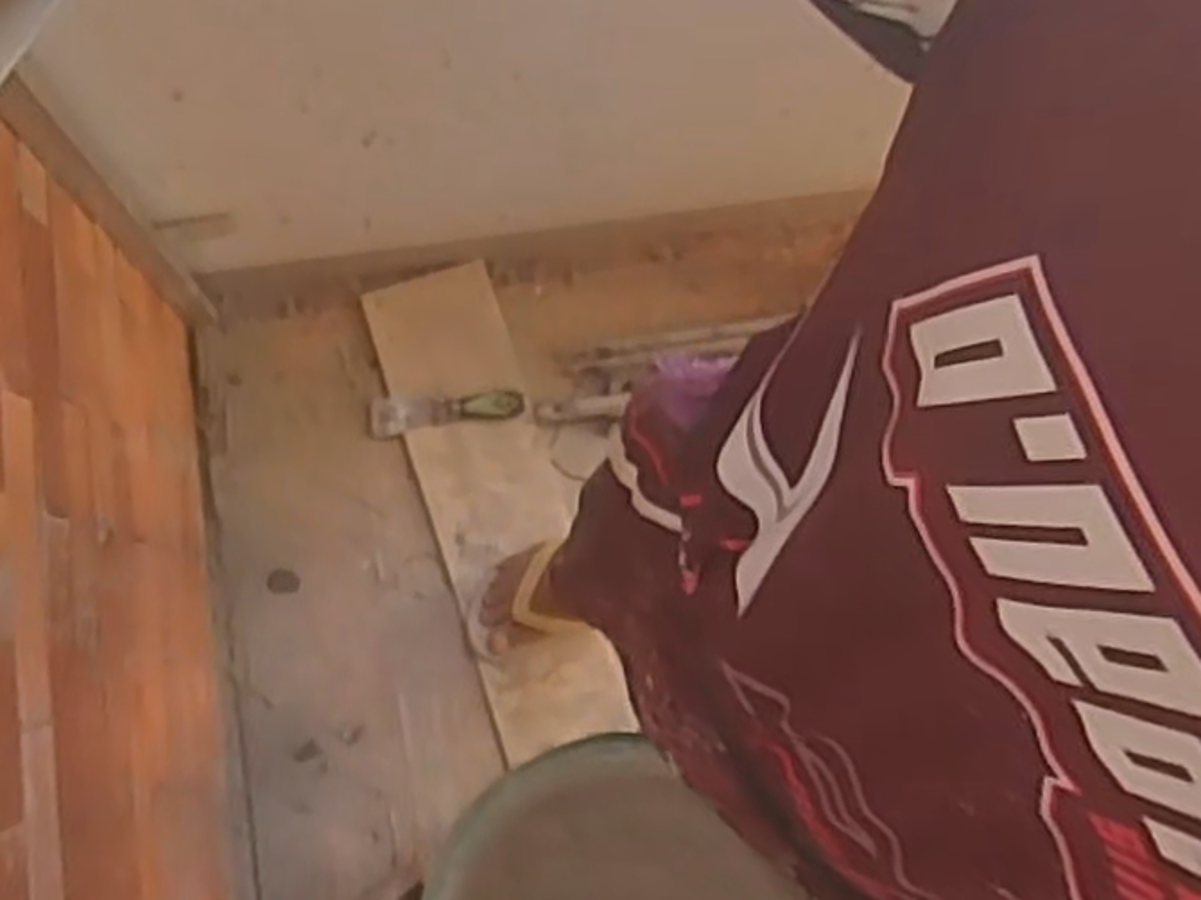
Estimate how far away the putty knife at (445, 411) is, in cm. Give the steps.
Edge pixels: (368, 419), (528, 405)
Real size across the line of sight ≈ 19.1 cm
Size in pixels = sqrt((528 - 368)^2 + (419 - 405)^2) = 161 px
Focal length ≈ 1200 px
Depth = focal length * real size / size in pixels = 1200 * 19.1 / 161 = 142.4 cm
